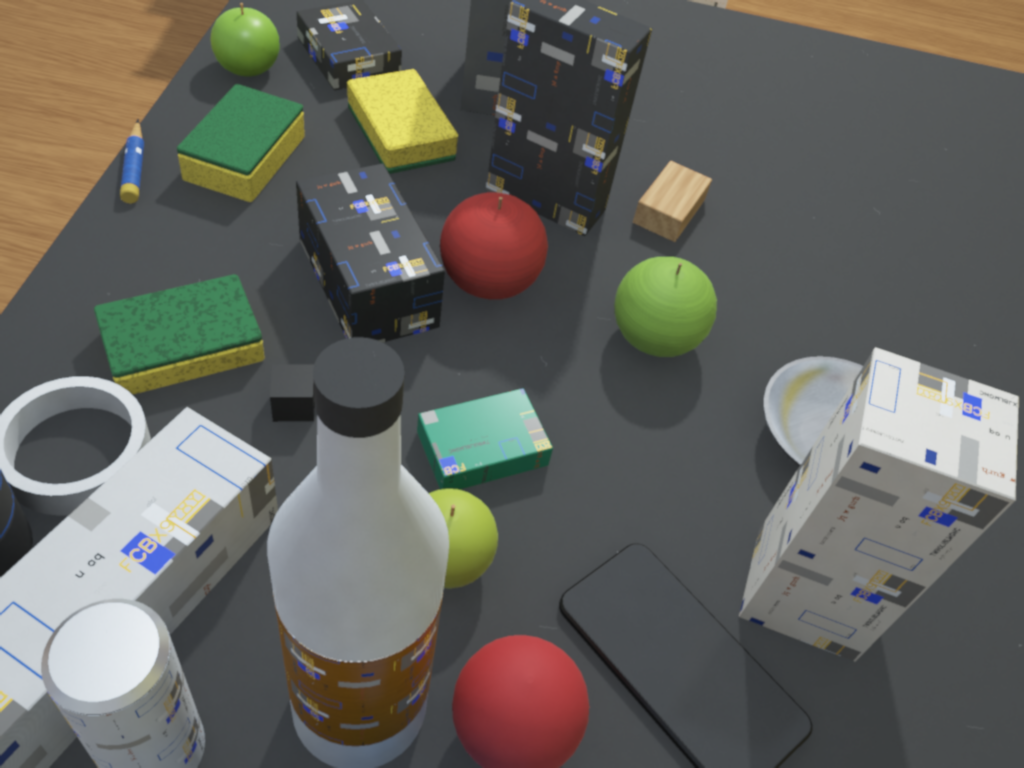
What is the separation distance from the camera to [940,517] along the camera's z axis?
0.487 m

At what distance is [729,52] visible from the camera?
1.029m

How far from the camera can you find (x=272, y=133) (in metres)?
0.805

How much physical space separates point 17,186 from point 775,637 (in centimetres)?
150.8

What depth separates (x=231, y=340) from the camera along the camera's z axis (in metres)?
0.674

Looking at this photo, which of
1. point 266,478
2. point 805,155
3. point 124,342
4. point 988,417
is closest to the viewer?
point 988,417

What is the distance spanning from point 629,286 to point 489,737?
347mm

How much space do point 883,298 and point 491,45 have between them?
40.1 cm

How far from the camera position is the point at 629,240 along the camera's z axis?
2.716 ft

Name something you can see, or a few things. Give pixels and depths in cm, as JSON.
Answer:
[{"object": "bottle", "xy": [358, 569], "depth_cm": 37.7}, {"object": "sponge", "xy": [179, 334], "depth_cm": 67.2}]

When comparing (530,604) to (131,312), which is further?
(131,312)

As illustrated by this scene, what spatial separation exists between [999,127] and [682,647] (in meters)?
0.710

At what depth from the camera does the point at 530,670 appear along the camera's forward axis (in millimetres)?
504

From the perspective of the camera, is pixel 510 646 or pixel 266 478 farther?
pixel 266 478

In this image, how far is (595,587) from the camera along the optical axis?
2.007 feet

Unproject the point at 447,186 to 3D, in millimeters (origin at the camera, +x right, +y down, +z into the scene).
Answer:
(-56, -170, 842)

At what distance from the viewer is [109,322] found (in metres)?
0.671

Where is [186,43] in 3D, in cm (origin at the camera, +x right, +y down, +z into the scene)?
(-64.7, -67.6, 193.9)
